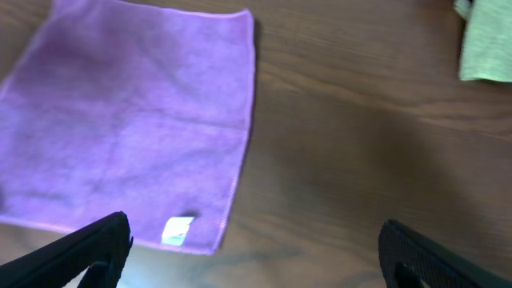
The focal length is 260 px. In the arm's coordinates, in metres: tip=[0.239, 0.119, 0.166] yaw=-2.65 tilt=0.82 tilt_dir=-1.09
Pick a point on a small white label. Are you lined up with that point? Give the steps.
Small white label: at (178, 223)
Spot straight below the gripper: (252, 245)
Offset right in the image ≈ -0.073 m
Offset up in the image ≈ 0.020 m
Image right, in the arm's axes = (cos(yaw), sin(yaw)) = (cos(-2.65), sin(-2.65)) = (-0.882, -0.472)
Image up, in the arm's axes = (-sin(yaw), cos(yaw)) = (0.472, -0.882)
Move = offset right × image right + offset up × image up = -0.073 × (-0.882, -0.472) + 0.020 × (0.472, -0.882) = (0.074, 0.017) m
New position = tip + move = (0.239, 0.119) + (0.074, 0.017) = (0.313, 0.136) m
Distance to move = √(0.074² + 0.017²) = 0.076 m
Lined up (within 0.02 m)? 0.076 ≥ 0.02, so no
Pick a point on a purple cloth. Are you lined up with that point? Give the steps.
Purple cloth: at (126, 90)
Spot straight below the gripper: (252, 245)
Offset right in the image ≈ -0.151 m
Offset up in the image ≈ 0.171 m
Image right, in the arm's axes = (cos(yaw), sin(yaw)) = (cos(-2.65), sin(-2.65)) = (-0.882, -0.472)
Image up, in the arm's axes = (-sin(yaw), cos(yaw)) = (0.472, -0.882)
Move = offset right × image right + offset up × image up = -0.151 × (-0.882, -0.472) + 0.171 × (0.472, -0.882) = (0.214, -0.080) m
New position = tip + move = (0.239, 0.119) + (0.214, -0.080) = (0.453, 0.039) m
Distance to move = √(0.214² + (-0.080)²) = 0.228 m
Lined up (within 0.02 m)? 0.228 ≥ 0.02, so no
